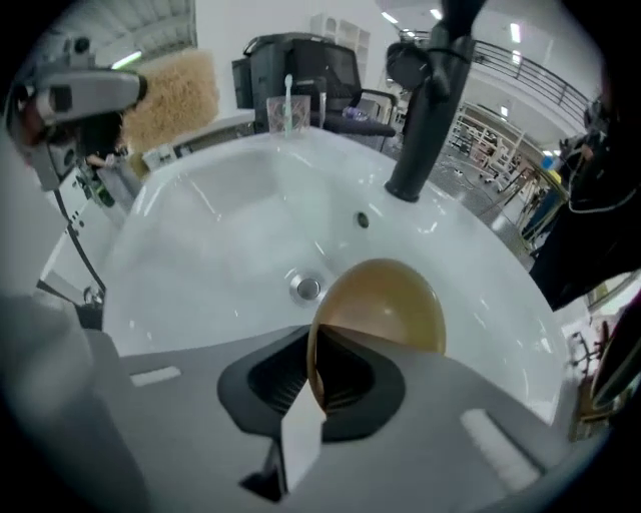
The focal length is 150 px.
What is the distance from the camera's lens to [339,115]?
2.722 feet

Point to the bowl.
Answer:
(387, 306)

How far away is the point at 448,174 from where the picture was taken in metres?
1.46

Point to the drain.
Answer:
[308,289]

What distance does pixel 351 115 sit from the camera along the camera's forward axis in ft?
2.47

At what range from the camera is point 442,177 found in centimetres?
137.0

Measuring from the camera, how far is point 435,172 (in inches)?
56.24
